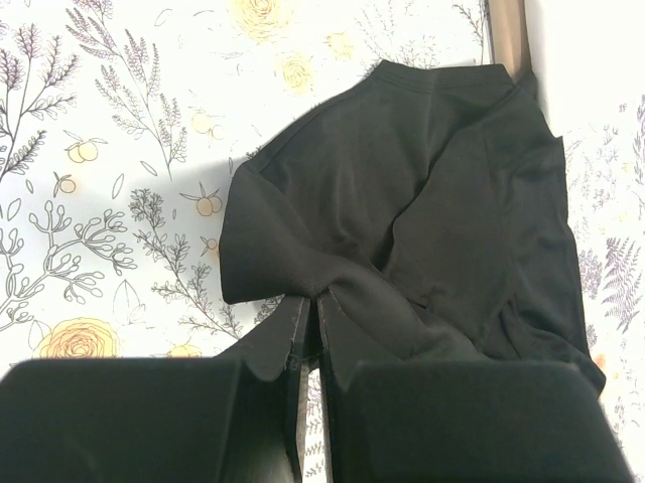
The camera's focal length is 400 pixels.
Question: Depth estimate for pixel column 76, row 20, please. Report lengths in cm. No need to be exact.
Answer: The depth is 19cm.

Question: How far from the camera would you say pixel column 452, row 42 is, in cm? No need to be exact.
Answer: I'd estimate 30cm.

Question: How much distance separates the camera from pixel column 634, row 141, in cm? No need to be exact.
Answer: Depth: 45cm.

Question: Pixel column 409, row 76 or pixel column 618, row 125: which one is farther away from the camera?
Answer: It's pixel column 618, row 125.

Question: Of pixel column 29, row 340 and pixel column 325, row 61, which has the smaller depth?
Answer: Pixel column 29, row 340 is nearer.

